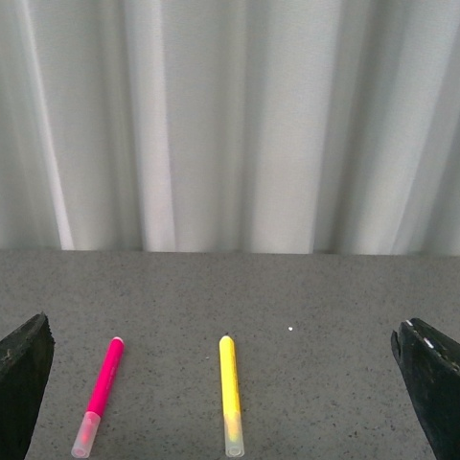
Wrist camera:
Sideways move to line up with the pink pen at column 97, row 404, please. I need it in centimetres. left by 9.0 centimetres
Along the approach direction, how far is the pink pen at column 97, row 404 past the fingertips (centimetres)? roughly 18.2 centimetres
